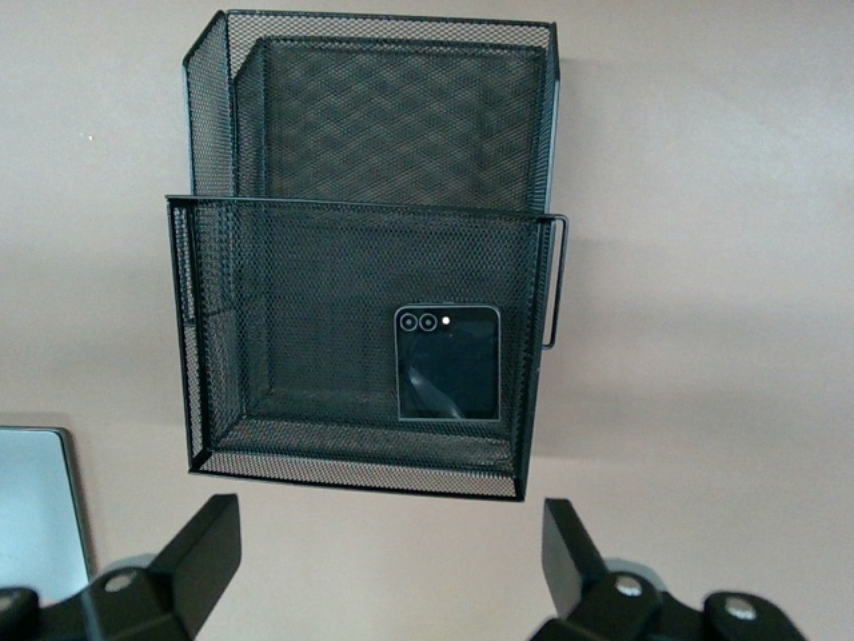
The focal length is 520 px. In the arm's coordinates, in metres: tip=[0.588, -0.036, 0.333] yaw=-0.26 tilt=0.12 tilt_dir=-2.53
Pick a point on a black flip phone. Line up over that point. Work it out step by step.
Black flip phone: pixel (446, 343)
Where the gripper would land: (433, 351)
Gap right in the image ≈ 0.008 m
Gap up in the image ≈ 0.005 m
Image right, in the arm's axes = (cos(yaw), sin(yaw)) = (cos(-0.26), sin(-0.26)) = (0.966, -0.257)
Image up, in the arm's axes = (-sin(yaw), cos(yaw)) = (0.257, 0.966)
Move = gap right × image right + gap up × image up = 0.008 × (0.966, -0.257) + 0.005 × (0.257, 0.966) = (0.009, 0.003) m
Target = tip + move = (0.588, -0.036) + (0.009, 0.003) = (0.597, -0.033) m
Length of the move = √(0.009² + 0.003²) = 0.009 m
Already lined up (within 0.02 m)? 0.009 < 0.02, so yes
